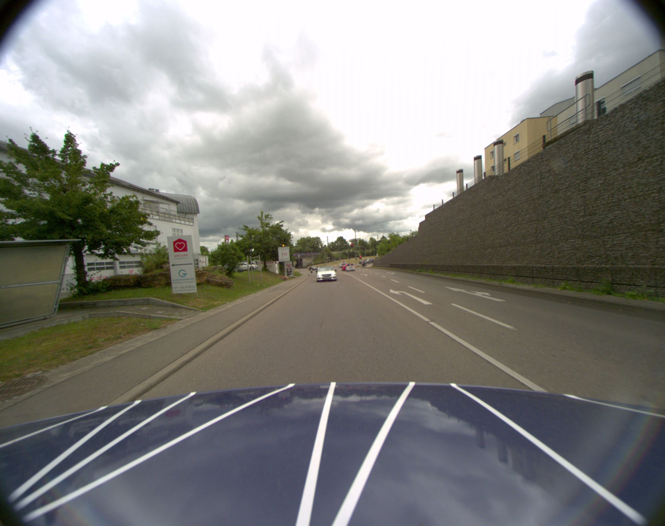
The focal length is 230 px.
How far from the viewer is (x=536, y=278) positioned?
9.71 meters

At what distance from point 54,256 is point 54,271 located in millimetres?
433

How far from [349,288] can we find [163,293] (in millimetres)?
10177

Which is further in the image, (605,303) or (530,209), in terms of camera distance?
(530,209)

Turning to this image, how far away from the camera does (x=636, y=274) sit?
20.6 ft

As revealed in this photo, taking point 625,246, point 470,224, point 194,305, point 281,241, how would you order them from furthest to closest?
point 281,241
point 470,224
point 194,305
point 625,246

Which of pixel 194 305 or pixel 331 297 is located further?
pixel 331 297

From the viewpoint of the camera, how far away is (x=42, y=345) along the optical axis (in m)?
5.08

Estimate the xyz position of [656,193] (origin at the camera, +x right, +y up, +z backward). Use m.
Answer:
(8.44, 1.88, -6.11)

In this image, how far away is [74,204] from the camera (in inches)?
328

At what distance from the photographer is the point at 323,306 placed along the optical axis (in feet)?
30.2

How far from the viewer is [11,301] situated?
19.8 ft

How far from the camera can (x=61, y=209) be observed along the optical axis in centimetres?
900

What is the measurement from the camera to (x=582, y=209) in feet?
26.7

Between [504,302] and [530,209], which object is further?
[530,209]

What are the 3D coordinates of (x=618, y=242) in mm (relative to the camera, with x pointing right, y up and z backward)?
(8459, 689, -6939)

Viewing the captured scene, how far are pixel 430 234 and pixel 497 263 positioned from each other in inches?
455

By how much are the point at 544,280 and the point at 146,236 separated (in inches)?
664

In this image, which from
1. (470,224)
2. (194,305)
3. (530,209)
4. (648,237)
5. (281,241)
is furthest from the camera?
(281,241)

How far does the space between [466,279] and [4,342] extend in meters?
19.2

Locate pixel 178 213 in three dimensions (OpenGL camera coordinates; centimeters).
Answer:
(-2835, 946, -4274)

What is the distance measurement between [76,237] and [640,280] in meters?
18.0

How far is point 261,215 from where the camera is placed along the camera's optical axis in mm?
32244
